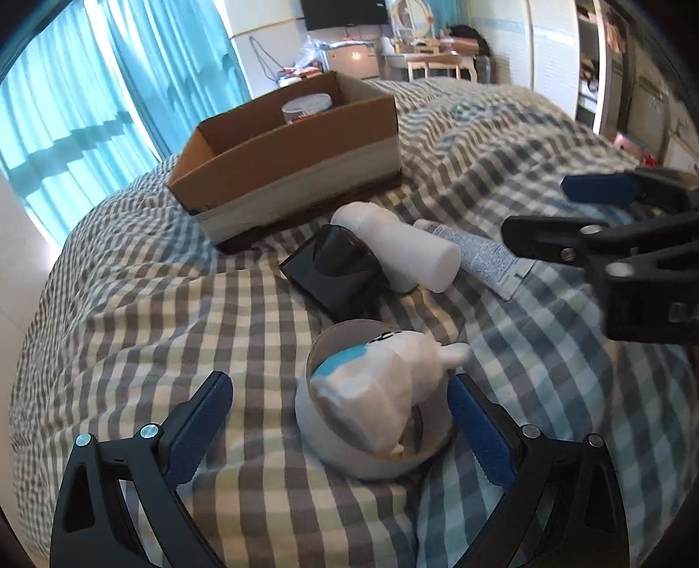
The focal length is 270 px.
[INFO] cardboard box position in the image: x=297, y=175
[INFO] closest to lens, the white tube at x=476, y=258 or point x=460, y=443: point x=460, y=443
[INFO] white bottle position in the image: x=402, y=245
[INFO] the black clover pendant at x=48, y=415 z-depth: no black clover pendant in this image
[INFO] distance camera to point x=394, y=526: 3.3 inches
